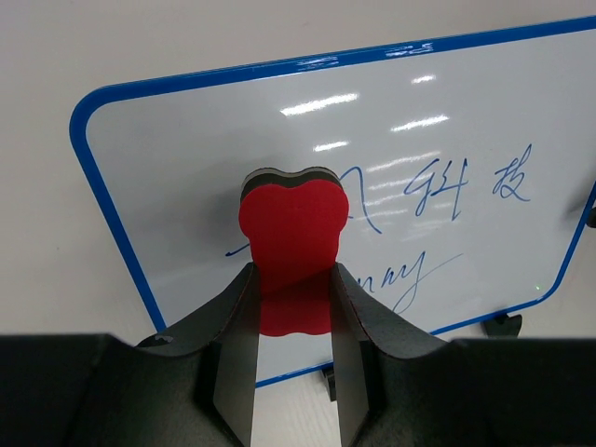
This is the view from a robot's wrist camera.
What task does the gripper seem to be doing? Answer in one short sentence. It seems to be wiping writing off a board with an eraser.
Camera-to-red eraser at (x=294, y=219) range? From where the picture was taken, the red eraser at (x=294, y=219) is about 5.1 in away.
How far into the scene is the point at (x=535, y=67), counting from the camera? The point at (x=535, y=67) is at a depth of 7.5 in.
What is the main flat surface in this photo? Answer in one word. Whiteboard
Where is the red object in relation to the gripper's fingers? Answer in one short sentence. The red object is between the tips of the gripper's two fingers.
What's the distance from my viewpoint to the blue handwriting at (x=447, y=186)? Seen from the camera, the blue handwriting at (x=447, y=186) lies at a depth of 8.6 in.
